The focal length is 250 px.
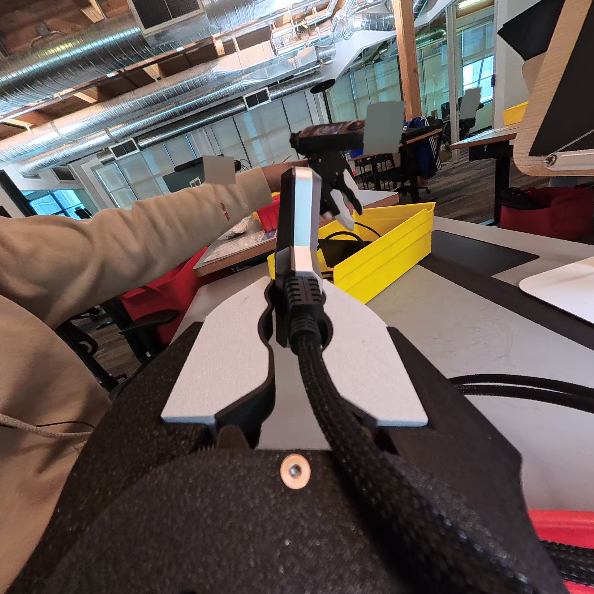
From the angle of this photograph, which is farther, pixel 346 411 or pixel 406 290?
pixel 406 290

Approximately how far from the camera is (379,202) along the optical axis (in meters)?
0.844

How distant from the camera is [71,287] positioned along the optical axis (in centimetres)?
36.2

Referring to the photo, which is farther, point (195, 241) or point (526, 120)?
point (195, 241)

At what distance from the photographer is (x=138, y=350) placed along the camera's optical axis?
1.048 metres

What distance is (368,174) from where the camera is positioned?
4279 millimetres

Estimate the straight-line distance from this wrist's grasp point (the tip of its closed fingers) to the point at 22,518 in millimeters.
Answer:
358

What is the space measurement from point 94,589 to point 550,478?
0.267 metres

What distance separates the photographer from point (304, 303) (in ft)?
0.313

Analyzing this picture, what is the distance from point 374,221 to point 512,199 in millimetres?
1712

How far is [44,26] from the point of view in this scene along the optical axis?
2.860m

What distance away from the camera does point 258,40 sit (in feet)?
14.855

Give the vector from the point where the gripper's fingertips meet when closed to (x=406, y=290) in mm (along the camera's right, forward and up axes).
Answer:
(193, 293, 3)

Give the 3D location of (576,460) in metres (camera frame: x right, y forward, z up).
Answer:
(0.203, 0.181, -0.119)

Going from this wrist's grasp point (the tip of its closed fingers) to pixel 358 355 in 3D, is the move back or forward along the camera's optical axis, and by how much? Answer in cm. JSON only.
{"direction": "back", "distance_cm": 6.2}

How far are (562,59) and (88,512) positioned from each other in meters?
0.504

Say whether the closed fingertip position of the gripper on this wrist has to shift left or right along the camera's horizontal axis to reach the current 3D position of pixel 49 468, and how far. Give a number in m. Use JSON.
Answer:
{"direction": "left", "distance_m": 0.278}

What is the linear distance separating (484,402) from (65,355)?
1.629 ft

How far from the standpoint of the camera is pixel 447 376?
0.893 ft

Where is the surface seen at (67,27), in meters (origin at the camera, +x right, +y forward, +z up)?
(-2.792, 3.033, 3.285)

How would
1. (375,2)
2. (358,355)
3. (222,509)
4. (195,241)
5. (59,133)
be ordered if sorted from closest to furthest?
(222,509) → (358,355) → (195,241) → (375,2) → (59,133)

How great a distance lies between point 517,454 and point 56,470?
1.505 ft

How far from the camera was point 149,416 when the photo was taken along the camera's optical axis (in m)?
0.062

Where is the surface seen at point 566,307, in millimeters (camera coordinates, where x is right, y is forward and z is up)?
(318, 294, -12)

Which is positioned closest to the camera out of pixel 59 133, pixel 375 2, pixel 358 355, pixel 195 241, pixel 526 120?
pixel 358 355

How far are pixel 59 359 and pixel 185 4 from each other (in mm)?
3822
